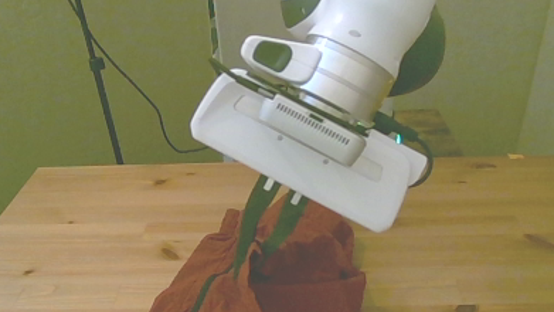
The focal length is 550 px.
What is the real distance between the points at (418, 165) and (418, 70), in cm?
12.5
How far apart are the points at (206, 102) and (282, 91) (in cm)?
6.9
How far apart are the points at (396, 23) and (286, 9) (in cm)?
12.8
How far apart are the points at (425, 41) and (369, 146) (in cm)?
15.3
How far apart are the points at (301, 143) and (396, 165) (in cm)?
8.5
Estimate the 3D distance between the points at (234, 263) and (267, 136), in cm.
12.0
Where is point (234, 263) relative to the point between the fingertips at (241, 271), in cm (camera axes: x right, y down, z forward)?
-0.6, -0.9, -1.2
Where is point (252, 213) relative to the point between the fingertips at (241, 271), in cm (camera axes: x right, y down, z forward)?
1.2, -5.5, -1.7
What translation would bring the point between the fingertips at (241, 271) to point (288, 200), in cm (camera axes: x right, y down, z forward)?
4.4, -6.7, -2.1
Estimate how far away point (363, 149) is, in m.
0.486
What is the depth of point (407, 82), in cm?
57.7
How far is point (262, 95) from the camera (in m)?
0.487
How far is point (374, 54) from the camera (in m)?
0.456
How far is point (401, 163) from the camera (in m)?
0.484
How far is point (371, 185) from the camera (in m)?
0.488
